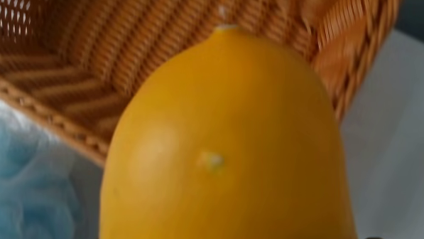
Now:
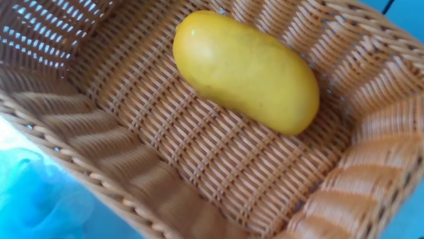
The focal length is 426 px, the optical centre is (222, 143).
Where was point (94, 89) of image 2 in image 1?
[64, 48]
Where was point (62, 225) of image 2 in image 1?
[44, 177]
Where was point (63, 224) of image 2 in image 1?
[45, 176]
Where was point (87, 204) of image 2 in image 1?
[69, 157]
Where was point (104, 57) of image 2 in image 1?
[66, 17]
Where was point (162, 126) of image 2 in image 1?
[129, 72]
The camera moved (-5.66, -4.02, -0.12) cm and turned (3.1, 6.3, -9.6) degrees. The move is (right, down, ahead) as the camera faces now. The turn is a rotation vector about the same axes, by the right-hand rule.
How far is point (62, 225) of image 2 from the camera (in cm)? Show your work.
Match in image 1: (44, 177)
Lens distortion: small
With the camera's turn undone = (44, 177) rotated by (-3.1, -6.3, 9.6) degrees = (-20, 167)
Disparity in x = -20 − 62 = -82 px
Pixels from centre = -20 − 222 = -242 px
Depth = (focal length × move right − pixels from centre × move ahead) / disparity = (426 × (-5.66) − (-242) × (-0.12)) / (-82) = (-2411.16 − 29.04) / (-82) = -2440.2 / (-82) = 29.8 cm
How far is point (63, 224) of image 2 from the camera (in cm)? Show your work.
Match in image 1: (45, 176)
Lens distortion: small
With the camera's turn undone = (45, 176) rotated by (-3.1, -6.3, 9.6) degrees = (-19, 166)
Disparity in x = -19 − 63 = -82 px
Pixels from centre = -19 − 222 = -241 px
Depth = (focal length × move right − pixels from centre × move ahead) / disparity = (426 × (-5.66) − (-241) × (-0.12)) / (-82) = (-2411.16 − 28.92) / (-82) = -2440.08 / (-82) = 29.8 cm
